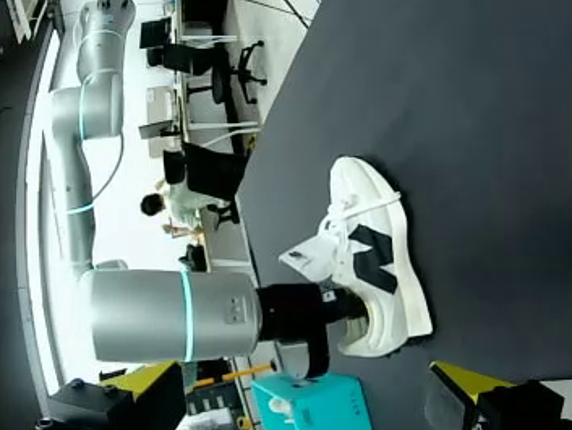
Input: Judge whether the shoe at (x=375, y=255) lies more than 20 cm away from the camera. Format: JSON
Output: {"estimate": true}
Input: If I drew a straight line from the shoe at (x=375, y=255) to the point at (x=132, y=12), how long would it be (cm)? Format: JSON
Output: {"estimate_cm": 85.4}
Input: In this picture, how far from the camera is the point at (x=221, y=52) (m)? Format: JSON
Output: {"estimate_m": 3.132}
